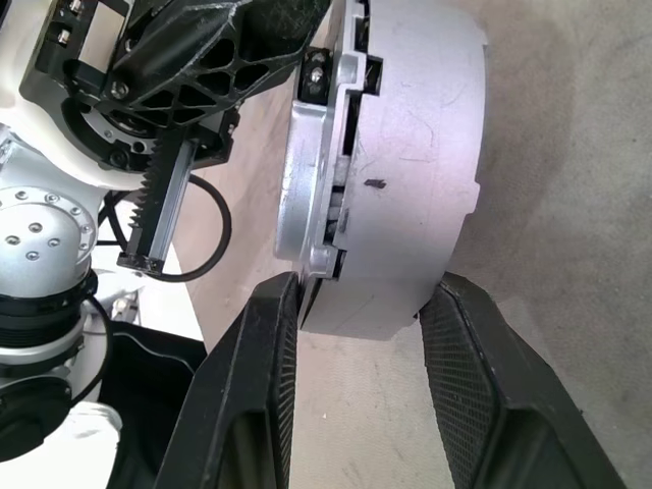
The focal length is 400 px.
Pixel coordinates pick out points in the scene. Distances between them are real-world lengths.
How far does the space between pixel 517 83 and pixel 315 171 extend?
0.242 feet

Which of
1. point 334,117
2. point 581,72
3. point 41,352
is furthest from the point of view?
point 41,352

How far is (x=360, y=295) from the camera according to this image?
85mm

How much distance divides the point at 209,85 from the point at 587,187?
0.093 m

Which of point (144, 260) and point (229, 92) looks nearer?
point (229, 92)

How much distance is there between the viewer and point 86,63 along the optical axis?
10.4cm

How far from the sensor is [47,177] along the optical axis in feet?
0.590

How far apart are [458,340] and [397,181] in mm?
30

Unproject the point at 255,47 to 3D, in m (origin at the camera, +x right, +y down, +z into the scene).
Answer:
(-0.014, -0.041, 0.083)

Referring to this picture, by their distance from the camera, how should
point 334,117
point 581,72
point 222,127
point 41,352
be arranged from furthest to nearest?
1. point 41,352
2. point 222,127
3. point 581,72
4. point 334,117

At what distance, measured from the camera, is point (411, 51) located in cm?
7.7

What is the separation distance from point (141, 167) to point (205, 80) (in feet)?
0.193

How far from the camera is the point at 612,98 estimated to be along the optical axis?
96 mm

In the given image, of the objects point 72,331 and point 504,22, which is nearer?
point 504,22

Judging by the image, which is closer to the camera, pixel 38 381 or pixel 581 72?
pixel 581 72

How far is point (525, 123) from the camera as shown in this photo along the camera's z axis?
0.112 m

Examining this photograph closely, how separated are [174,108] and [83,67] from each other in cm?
2.5

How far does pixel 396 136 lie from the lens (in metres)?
0.074

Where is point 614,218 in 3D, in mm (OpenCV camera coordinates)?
(67, -6, 91)

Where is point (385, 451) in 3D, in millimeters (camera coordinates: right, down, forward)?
(22, 70, 135)

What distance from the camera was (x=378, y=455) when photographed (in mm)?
138

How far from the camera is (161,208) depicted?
0.126 m

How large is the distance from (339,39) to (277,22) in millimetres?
14
